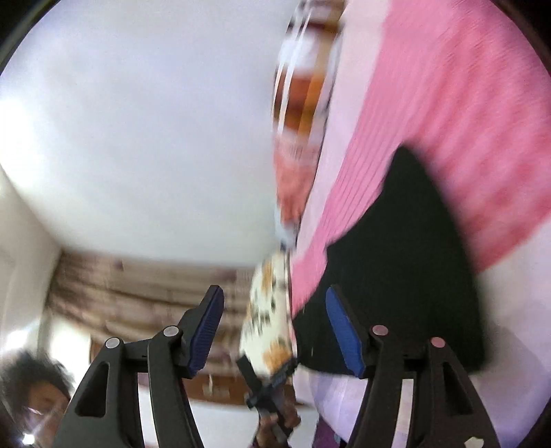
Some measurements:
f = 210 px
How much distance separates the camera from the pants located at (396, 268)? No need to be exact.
The camera is 18 centimetres from the pants located at (396, 268).
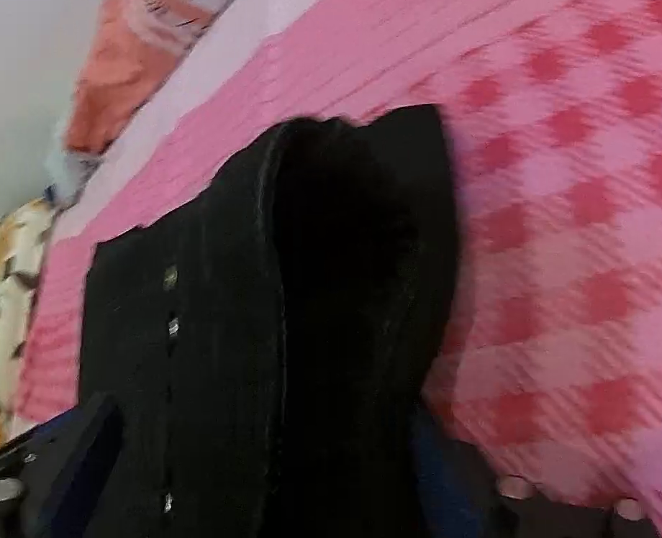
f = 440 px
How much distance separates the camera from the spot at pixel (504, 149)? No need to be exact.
The camera is 11 centimetres from the spot at pixel (504, 149).
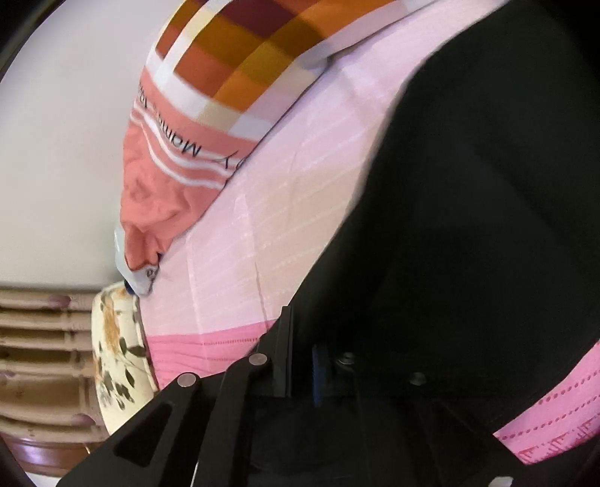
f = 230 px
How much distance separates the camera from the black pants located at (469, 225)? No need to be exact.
The camera is 7 centimetres from the black pants located at (469, 225).
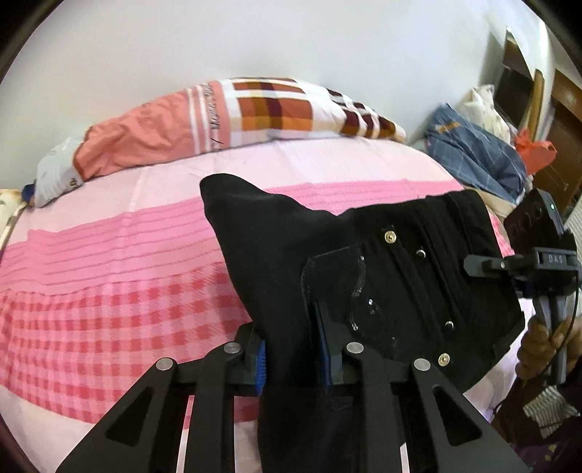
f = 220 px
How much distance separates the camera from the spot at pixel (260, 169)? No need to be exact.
The camera is 38 centimetres from the spot at pixel (260, 169).
